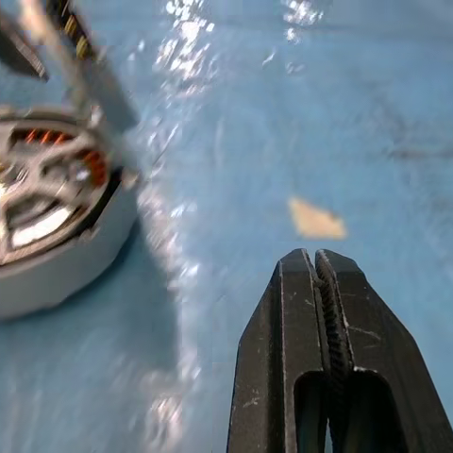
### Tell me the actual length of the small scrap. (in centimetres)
I'd say 3 cm.

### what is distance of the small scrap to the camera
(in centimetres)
It's about 18 cm away.

